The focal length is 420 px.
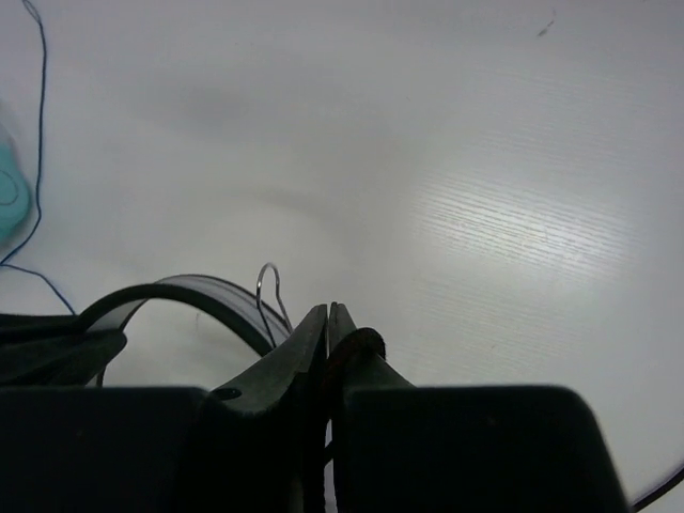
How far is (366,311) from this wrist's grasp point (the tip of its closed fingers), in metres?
0.20

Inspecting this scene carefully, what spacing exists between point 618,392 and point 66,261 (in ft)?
1.59

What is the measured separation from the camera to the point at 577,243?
0.33m

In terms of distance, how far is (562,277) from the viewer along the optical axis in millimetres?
330

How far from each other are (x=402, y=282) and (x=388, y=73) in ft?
0.60

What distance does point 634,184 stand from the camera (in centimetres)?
33.0

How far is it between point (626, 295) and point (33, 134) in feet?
1.81

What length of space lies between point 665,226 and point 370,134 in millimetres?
244

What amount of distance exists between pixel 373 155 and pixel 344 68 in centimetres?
8.5

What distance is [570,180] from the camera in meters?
0.34

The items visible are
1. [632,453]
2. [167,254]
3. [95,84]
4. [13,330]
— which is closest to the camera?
[13,330]

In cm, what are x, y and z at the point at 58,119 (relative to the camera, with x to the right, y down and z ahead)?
(-28.0, -13.8, 41.0)

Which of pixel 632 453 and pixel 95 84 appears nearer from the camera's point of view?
pixel 632 453

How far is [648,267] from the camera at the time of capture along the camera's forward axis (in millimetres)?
322

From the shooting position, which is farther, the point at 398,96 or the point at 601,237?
the point at 398,96

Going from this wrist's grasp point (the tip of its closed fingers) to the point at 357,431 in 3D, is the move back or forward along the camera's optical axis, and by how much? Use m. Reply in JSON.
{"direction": "back", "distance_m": 0.117}

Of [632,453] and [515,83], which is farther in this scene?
[515,83]

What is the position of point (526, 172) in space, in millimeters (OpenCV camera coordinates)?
(149, -71, 343)

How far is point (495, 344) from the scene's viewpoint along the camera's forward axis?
0.33 metres

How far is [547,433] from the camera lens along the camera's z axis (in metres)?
0.03

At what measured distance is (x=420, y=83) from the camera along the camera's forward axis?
36.3cm

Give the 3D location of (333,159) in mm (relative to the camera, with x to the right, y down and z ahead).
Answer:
(-9, -87, 367)

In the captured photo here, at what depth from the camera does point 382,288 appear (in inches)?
13.76

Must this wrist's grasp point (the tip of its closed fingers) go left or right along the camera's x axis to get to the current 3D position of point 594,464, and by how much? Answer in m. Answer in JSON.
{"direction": "right", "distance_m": 0.024}

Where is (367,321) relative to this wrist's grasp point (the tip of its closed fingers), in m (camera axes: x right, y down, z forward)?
(0.024, 0.031, 0.199)

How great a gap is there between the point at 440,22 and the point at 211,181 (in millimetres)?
246

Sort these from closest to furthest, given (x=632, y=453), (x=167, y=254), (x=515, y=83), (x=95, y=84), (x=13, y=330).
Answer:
(x=13, y=330) < (x=632, y=453) < (x=515, y=83) < (x=167, y=254) < (x=95, y=84)
